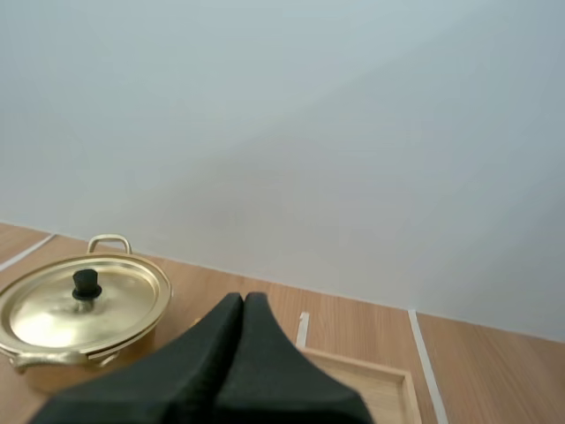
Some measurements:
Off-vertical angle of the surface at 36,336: 83 deg
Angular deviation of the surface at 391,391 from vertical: 88 deg
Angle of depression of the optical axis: 24 deg
